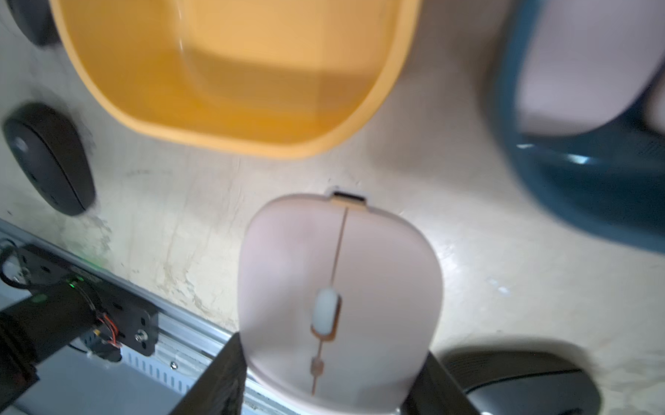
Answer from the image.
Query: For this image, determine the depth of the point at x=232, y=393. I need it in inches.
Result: The point at x=232, y=393 has a depth from the camera of 3 in.
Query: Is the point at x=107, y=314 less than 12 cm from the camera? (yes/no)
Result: No.
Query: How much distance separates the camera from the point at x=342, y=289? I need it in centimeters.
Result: Looking through the camera, the point at x=342, y=289 is about 7 cm away.
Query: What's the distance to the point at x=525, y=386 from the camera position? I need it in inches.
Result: The camera is separated from the point at x=525, y=386 by 6 in.
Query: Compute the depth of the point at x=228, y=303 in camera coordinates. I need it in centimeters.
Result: The range from the camera to the point at x=228, y=303 is 24 cm.
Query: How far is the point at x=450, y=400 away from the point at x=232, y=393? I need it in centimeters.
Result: The distance of the point at x=450, y=400 from the point at x=232, y=393 is about 7 cm.
